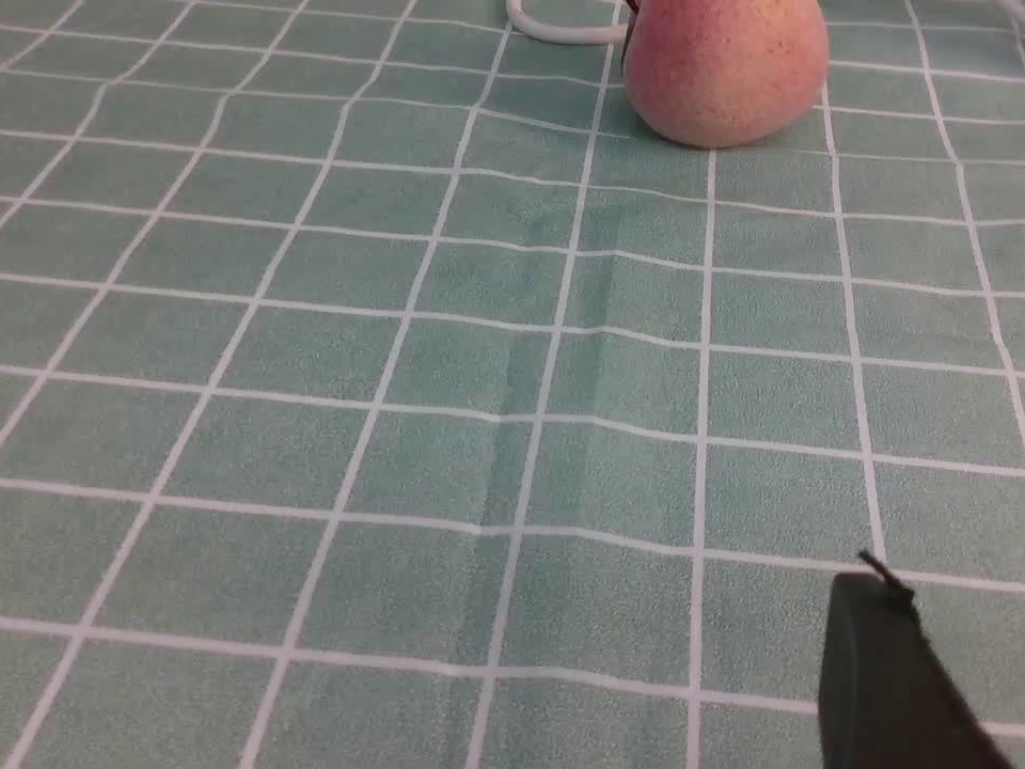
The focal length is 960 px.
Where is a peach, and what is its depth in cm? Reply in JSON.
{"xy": [726, 67], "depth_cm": 33.0}
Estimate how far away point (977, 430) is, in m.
0.280
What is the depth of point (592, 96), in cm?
38.3
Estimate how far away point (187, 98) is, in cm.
34.7
